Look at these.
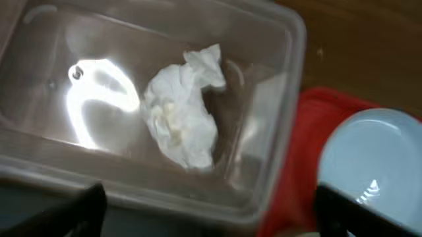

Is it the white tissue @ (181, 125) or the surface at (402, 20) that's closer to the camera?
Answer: white tissue @ (181, 125)
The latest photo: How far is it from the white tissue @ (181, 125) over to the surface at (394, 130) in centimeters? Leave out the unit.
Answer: 27.8
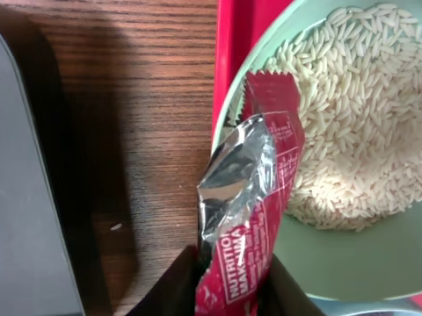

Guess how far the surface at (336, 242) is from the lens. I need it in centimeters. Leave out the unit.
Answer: 12.3
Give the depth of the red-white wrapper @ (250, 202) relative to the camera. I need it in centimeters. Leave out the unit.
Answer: 6.0
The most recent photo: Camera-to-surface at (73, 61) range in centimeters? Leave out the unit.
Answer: 11.3
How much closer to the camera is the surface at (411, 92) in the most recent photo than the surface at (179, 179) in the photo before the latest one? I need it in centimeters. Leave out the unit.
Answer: 13.3
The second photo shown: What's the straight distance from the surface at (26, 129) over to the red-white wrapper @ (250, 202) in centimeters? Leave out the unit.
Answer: 10.4
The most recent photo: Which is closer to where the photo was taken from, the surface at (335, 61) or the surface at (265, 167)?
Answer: surface at (265, 167)
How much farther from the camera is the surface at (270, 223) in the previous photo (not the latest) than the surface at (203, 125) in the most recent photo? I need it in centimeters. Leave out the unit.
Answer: 12.7
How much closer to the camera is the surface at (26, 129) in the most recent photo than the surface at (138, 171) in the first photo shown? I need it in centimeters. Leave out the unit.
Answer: 12.3
